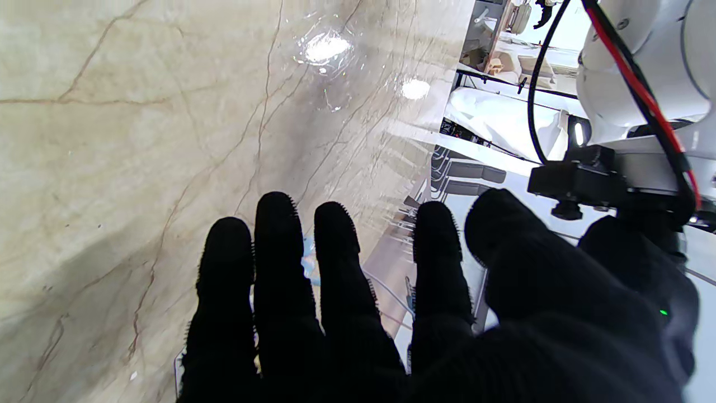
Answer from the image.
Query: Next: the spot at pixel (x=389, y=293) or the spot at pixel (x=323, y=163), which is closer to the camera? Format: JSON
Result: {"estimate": "spot at pixel (x=323, y=163)"}
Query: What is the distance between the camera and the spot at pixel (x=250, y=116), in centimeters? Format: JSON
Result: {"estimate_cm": 21}
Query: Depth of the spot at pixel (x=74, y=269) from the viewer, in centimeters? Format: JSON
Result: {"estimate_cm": 14}
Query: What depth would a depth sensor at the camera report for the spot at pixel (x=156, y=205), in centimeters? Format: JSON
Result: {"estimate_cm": 17}
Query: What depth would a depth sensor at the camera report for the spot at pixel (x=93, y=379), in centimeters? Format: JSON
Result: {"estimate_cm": 17}
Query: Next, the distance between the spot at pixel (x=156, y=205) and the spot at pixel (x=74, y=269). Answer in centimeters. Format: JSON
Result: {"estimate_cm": 5}
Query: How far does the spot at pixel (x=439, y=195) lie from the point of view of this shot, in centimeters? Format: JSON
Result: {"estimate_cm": 118}
